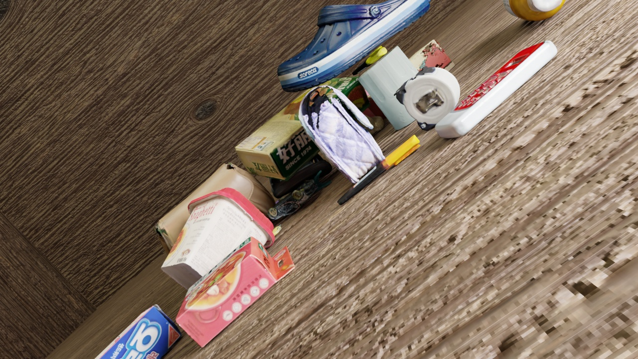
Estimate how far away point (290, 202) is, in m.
0.743
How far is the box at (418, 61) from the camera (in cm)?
86.6
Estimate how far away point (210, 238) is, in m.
0.582
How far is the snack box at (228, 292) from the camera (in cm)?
52.2
